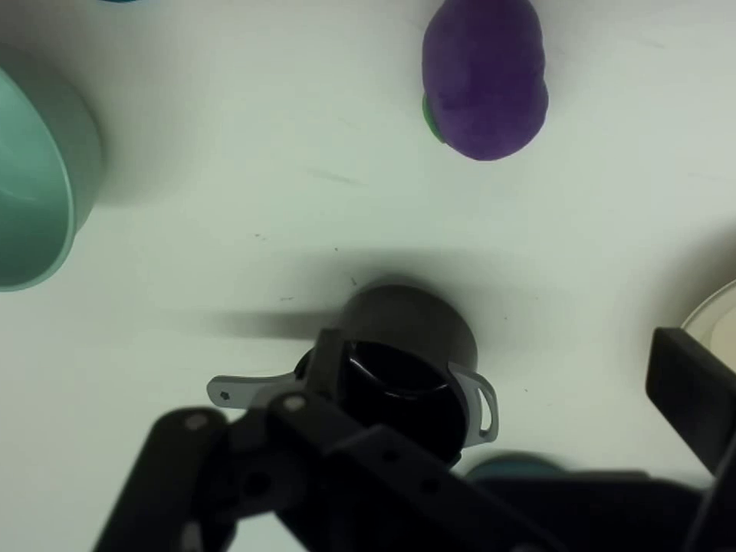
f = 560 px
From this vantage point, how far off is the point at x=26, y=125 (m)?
0.395 m.
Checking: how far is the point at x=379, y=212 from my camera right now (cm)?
38.0 cm.
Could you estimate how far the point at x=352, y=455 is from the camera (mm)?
92 mm.
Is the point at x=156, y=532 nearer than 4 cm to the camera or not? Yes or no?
No.
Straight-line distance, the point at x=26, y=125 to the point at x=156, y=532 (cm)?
39.8 cm.
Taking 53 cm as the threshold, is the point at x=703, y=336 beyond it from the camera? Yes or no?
No.
